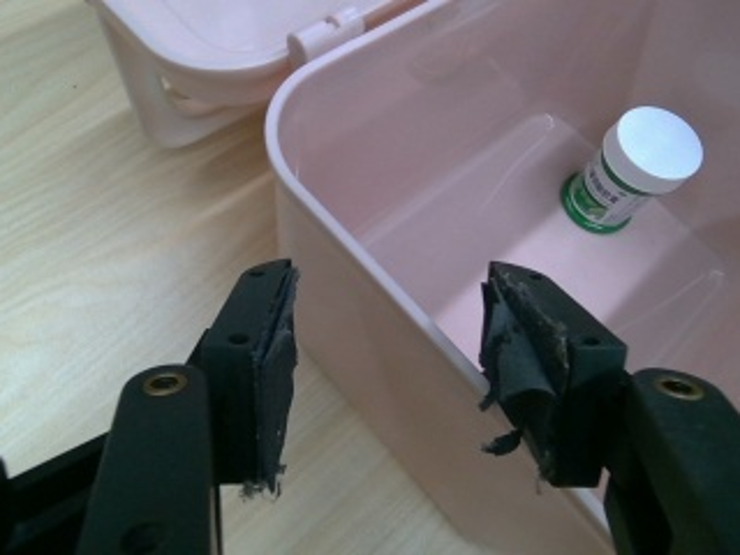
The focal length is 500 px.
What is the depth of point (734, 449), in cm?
5.6
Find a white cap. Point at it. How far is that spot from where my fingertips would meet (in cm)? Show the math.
Where the fingertips would meet: at (391, 310), depth ≈ 11.4 cm
White cap: at (653, 149), depth ≈ 22.2 cm
Ahead = object depth - fingertip depth = 22.2 - 11.4 = 10.8 cm
Right of the fingertips ≈ 12.6 cm
Down from the fingertips ≈ -6.5 cm
Total distance = √(ahead² + right² + down²) = √(10.8² + 12.6² + (-6.5)²) = 17.8 cm
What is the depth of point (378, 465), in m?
0.210
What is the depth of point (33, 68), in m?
0.269
